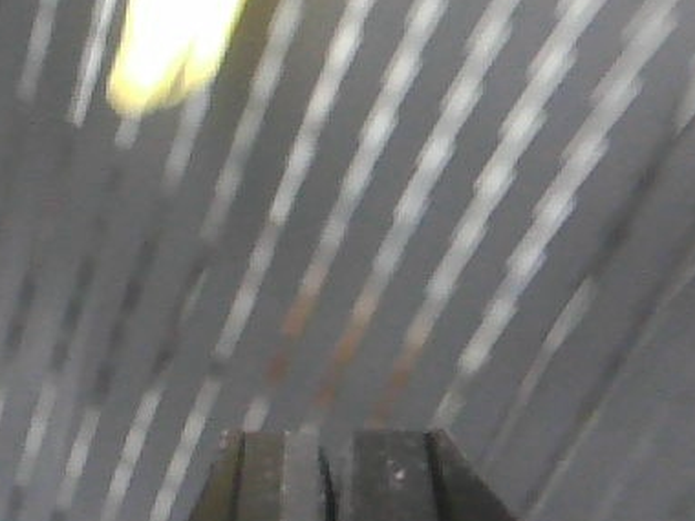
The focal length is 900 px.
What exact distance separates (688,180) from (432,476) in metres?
0.14

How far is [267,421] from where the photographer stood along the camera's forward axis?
0.26 meters

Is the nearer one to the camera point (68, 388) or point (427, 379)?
point (427, 379)

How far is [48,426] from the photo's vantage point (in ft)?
0.92

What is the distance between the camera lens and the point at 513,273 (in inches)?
8.91

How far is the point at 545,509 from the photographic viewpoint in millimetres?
247

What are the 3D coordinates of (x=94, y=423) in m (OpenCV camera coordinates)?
(-0.077, 0.050, 0.276)

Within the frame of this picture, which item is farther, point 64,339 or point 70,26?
point 64,339

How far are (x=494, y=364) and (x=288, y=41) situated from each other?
0.10m

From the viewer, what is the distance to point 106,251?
255 mm

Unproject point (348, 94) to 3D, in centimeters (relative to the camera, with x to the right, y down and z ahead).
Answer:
(0.0, -4.1, 22.3)

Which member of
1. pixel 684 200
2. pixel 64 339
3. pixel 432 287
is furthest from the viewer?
pixel 64 339

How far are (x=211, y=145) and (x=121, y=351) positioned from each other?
7.1 cm

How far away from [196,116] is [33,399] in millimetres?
108

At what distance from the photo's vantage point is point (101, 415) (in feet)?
0.90

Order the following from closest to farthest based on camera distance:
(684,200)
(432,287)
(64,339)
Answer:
(684,200), (432,287), (64,339)

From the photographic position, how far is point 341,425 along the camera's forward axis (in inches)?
10.02

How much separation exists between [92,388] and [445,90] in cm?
13.9

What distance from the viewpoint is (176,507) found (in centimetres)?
27.9

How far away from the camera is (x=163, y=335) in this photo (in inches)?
10.20

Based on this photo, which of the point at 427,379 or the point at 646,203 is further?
the point at 427,379

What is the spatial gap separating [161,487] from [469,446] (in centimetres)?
9.7

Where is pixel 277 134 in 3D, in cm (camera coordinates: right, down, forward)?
(-1.8, -3.2, 23.1)
